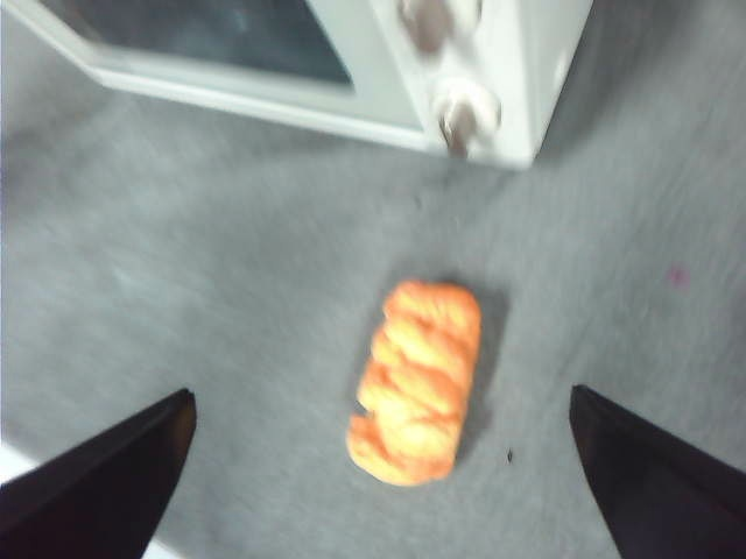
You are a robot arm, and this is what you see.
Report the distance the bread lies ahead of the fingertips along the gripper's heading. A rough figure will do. 5 inches.
